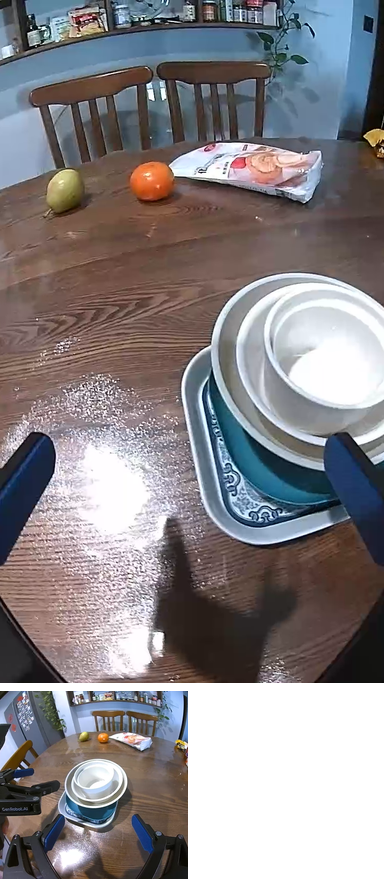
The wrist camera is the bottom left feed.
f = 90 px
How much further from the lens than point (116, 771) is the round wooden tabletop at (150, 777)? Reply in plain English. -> The round wooden tabletop at (150, 777) sits 6.2 cm further back.
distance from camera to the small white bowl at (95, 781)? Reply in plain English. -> Approximately 23.1 cm.
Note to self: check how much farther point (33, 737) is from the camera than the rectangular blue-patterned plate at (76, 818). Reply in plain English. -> I'd say 62.7 cm.
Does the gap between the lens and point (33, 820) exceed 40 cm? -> No
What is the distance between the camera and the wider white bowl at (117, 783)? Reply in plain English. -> 18.7 cm or so.
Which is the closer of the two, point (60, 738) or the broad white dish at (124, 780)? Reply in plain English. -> Going with the broad white dish at (124, 780).
